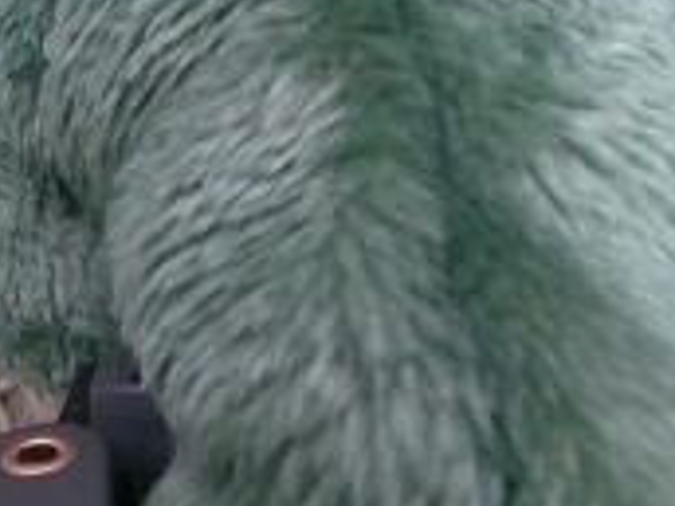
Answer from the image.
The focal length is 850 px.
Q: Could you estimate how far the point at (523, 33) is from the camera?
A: Estimated at 0.072m.
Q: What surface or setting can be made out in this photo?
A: Mostly hidden; a small tan patch at lower left
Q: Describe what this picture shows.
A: A blurry close-up of green, furry material fills most of the view, with a dark gripper part bearing a copper-colored ring at the lower left.
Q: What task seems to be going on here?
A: Possibly handling something soft and furry
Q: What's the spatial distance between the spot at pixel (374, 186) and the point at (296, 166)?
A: Estimated: 0.007m.
